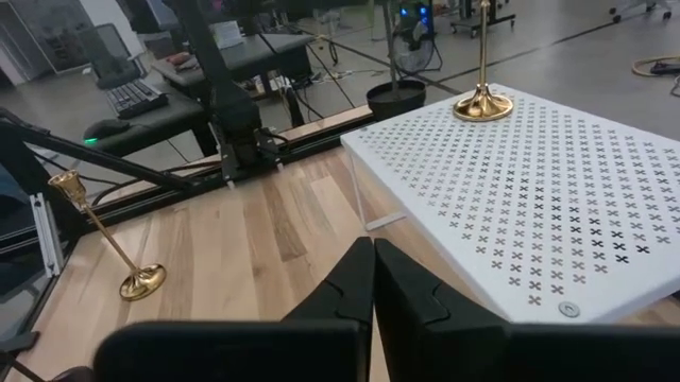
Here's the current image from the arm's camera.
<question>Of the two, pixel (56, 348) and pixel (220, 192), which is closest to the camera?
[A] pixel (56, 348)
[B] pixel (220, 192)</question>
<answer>A</answer>
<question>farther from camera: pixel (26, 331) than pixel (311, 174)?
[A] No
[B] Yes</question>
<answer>A</answer>
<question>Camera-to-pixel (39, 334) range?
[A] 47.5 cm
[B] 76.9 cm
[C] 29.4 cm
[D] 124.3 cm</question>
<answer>A</answer>
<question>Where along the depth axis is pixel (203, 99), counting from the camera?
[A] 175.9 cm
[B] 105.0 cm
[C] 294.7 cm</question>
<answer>B</answer>
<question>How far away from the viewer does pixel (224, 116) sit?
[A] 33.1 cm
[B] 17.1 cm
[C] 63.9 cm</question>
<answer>C</answer>
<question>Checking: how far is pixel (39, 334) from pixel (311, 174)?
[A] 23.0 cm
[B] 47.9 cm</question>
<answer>B</answer>
